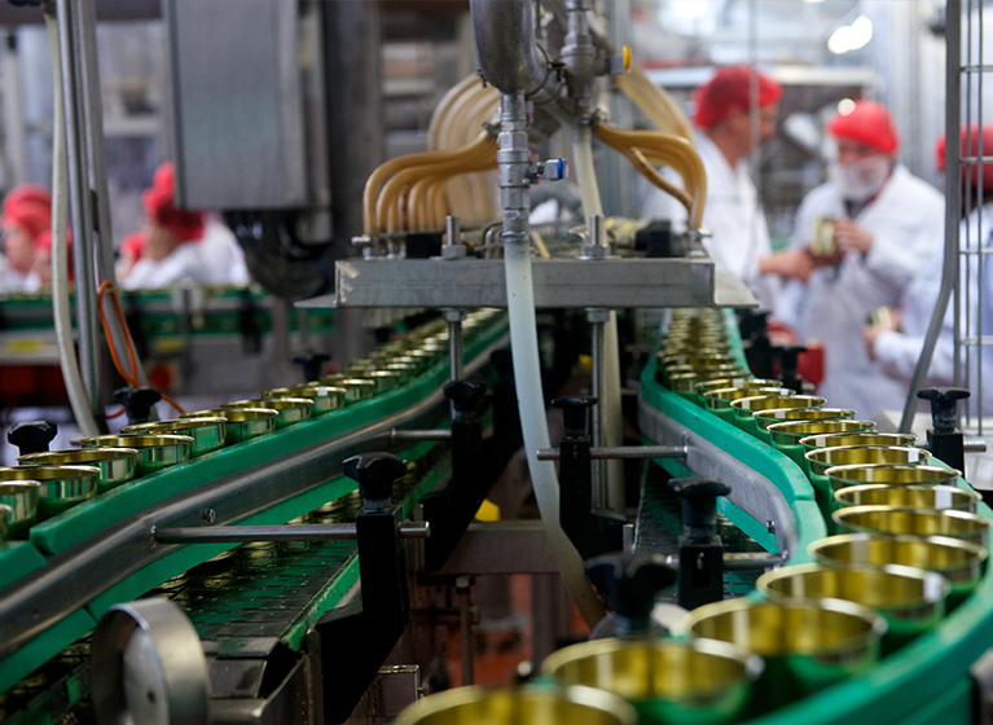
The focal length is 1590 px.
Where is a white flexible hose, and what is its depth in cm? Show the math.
Pixel: (61, 246)
Opposite edges: (45, 13), (84, 433)
Apparent span = √((84 − 45)² + (433 − 13)²) = 422 px
True span ≈ 48.0 cm
Depth = focal length × true span ÷ apparent span = 1590 × 48.0 ÷ 422 = 180.9 cm
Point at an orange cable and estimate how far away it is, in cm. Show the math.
Pixel: (127, 342)
Opposite edges: (100, 285), (180, 413)
Apparent span = √((180 − 100)² + (413 − 285)²) = 151 px
True span ≈ 17.7 cm
Depth = focal length × true span ÷ apparent span = 1590 × 17.7 ÷ 151 = 186.4 cm
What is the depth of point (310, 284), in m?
2.759
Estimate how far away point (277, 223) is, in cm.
271.3
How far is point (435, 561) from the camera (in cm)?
162.2
